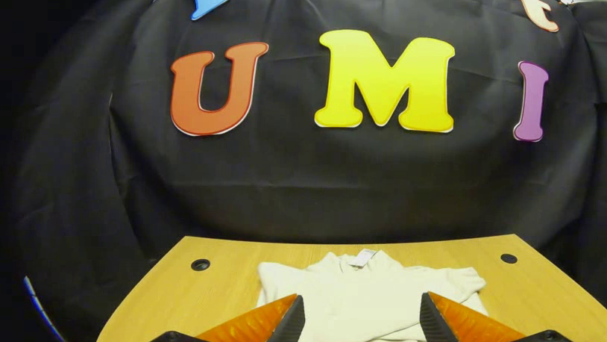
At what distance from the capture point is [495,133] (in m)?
0.451

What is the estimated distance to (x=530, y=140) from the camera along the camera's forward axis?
43.1cm

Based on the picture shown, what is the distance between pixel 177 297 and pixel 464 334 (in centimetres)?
52.1

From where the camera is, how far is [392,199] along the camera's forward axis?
21.69 inches

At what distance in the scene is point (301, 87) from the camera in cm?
52.7

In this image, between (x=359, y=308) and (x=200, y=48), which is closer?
(x=359, y=308)

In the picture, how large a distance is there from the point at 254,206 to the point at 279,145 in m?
0.192

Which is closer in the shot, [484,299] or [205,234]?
[484,299]

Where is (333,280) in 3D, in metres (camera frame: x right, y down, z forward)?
(0.051, 0.246, 0.427)

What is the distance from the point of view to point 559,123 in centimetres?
38.8

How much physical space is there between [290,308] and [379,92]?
0.509m

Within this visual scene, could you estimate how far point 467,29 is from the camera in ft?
1.346

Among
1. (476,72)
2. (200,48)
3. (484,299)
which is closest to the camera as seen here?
(484,299)

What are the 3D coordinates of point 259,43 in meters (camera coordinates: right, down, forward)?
(-0.136, -0.364, 0.523)

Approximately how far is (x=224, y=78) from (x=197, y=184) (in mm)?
322

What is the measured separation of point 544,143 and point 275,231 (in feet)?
2.752

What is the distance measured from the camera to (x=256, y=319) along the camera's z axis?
10.3 cm

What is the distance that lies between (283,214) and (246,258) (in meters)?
0.161

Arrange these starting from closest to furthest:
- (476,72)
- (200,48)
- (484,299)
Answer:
(484,299)
(476,72)
(200,48)

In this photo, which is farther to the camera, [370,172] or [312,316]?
[370,172]

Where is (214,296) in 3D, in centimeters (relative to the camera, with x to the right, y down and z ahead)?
(-20.1, 27.1, 40.3)

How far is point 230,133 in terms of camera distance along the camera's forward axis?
0.578 m

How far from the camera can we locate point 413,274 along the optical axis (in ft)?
1.376
